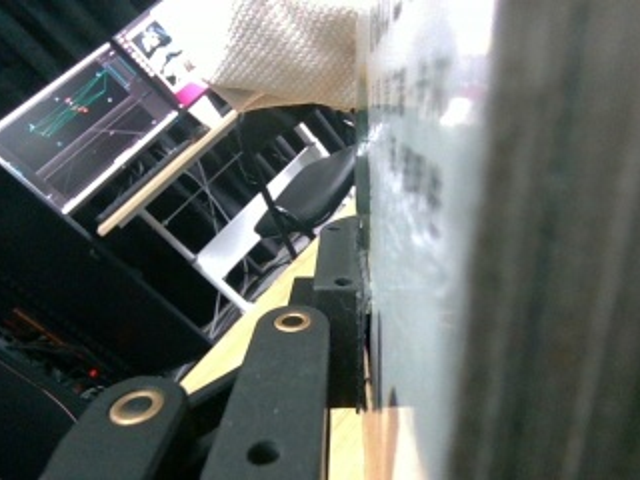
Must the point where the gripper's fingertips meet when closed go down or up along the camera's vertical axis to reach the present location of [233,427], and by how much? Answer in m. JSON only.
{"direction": "down", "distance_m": 0.017}

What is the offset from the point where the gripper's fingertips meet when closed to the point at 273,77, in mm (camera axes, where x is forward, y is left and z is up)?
(77, 37, 78)

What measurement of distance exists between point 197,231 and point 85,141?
576 mm

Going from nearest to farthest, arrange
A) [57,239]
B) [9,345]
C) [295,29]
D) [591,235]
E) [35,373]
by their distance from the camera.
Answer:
[591,235]
[295,29]
[35,373]
[57,239]
[9,345]

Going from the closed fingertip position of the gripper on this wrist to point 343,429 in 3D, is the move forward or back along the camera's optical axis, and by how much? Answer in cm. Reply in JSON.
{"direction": "forward", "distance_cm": 18.0}

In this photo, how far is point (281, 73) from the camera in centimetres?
18.9

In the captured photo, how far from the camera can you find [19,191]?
4.789 feet

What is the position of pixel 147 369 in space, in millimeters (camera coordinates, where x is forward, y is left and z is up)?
(1939, 751, -563)

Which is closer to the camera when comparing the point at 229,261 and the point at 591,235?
the point at 591,235

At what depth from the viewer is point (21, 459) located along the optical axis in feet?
3.931

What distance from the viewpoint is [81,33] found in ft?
5.916

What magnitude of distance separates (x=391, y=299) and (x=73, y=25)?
2.173 m

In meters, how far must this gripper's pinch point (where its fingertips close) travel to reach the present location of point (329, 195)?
1.128

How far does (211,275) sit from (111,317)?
0.409m

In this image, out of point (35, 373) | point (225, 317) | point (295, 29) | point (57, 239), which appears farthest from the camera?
point (225, 317)

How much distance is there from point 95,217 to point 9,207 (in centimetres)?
25.3

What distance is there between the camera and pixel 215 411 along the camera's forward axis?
0.076 m

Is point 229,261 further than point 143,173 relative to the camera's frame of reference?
Yes

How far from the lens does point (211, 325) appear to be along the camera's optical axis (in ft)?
6.822

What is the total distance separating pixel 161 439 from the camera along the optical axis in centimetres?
5.9

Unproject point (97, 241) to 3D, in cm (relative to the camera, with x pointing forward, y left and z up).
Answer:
(153.7, 76.3, -0.4)

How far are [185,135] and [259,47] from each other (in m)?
1.799

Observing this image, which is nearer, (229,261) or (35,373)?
(35,373)

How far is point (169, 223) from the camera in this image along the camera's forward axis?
6.402 ft

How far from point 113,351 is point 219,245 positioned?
24.81 inches

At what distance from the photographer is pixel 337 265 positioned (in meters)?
0.105

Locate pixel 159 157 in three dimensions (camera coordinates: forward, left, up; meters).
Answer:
(1.805, 0.650, 0.337)
